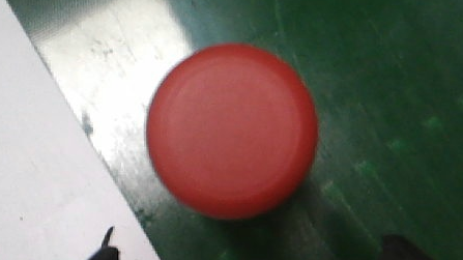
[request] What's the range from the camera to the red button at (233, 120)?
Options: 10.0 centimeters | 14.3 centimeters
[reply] 10.0 centimeters
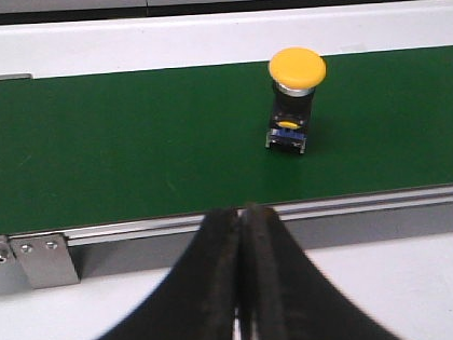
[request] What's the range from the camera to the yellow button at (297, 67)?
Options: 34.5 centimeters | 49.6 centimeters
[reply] 34.5 centimeters
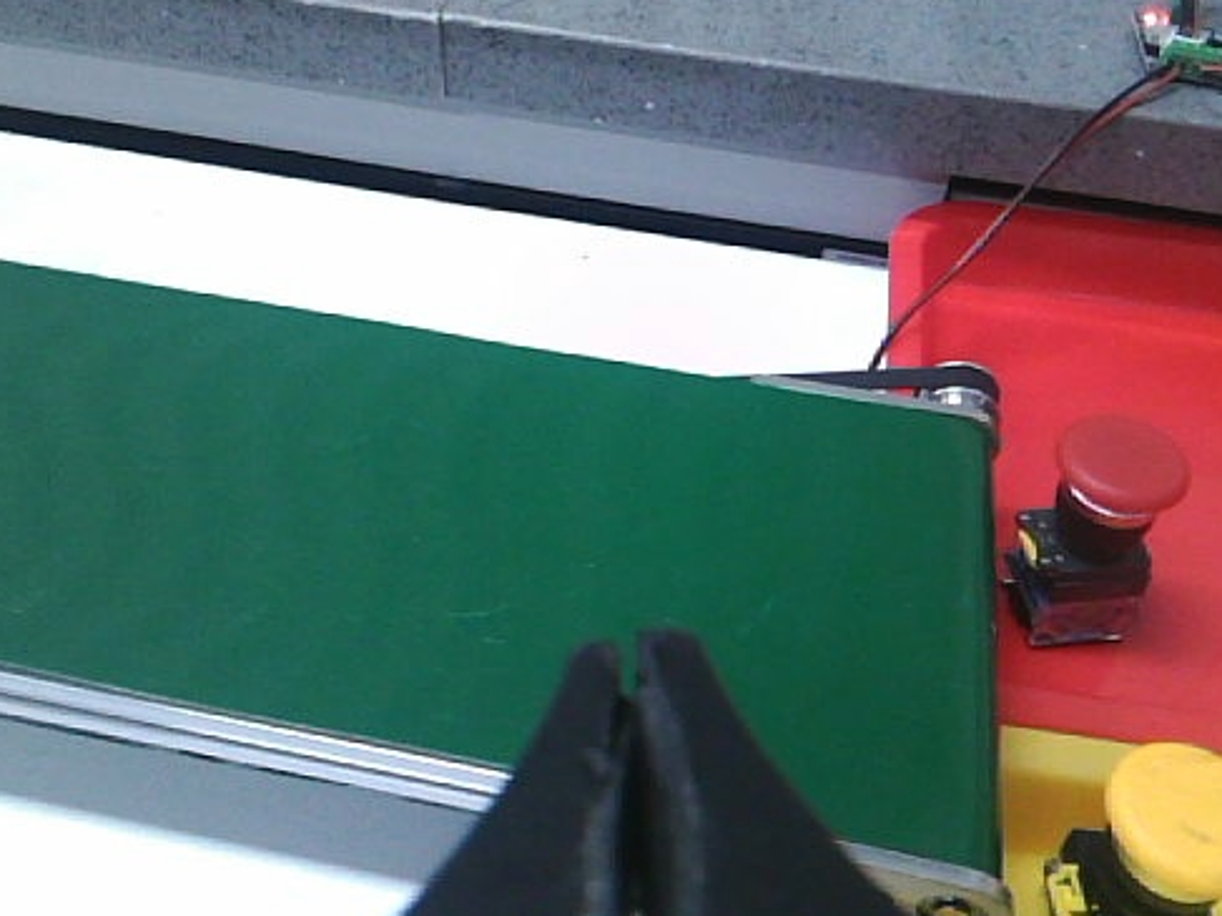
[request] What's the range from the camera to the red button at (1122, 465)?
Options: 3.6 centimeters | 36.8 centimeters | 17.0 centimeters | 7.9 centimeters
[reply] 36.8 centimeters
